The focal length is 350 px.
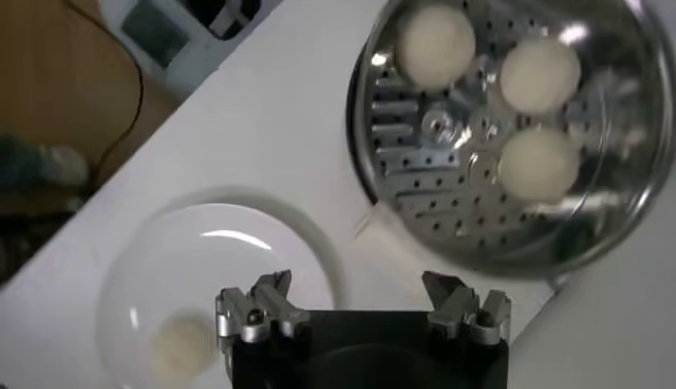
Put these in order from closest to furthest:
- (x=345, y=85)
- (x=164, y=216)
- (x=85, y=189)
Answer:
(x=164, y=216)
(x=345, y=85)
(x=85, y=189)

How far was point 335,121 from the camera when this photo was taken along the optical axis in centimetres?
49.8

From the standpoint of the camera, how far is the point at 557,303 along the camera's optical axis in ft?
1.75

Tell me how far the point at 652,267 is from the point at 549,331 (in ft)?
0.53

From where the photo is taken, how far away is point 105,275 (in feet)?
1.47

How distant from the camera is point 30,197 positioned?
1109 mm

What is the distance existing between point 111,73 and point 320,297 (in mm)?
1142

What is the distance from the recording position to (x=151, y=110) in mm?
1089

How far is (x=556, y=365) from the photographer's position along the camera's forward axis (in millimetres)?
479

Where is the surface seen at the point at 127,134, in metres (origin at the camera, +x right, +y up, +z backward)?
(-0.703, 0.200, -1.123)

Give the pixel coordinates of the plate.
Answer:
(254,280)

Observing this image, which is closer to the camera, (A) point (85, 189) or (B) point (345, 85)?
(B) point (345, 85)

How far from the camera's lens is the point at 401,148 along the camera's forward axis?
1.178 feet

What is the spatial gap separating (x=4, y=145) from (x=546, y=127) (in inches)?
52.21

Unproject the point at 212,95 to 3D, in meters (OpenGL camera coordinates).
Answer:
(-0.180, 0.140, -0.481)

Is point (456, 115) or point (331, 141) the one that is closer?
point (456, 115)

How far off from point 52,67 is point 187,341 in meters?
1.19

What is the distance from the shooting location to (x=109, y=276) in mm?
448
